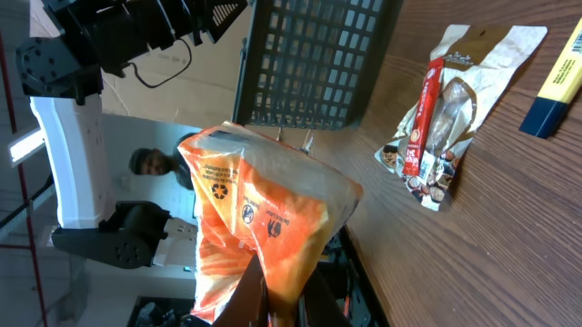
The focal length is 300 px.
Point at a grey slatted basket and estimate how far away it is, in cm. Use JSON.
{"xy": [314, 49], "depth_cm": 56.0}
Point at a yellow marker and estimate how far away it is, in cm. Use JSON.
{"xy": [548, 110], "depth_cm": 25.2}
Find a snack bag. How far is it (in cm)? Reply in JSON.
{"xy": [275, 204], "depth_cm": 7.8}
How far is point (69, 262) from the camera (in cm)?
365.7
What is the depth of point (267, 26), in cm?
52.5
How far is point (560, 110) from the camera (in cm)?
24.8
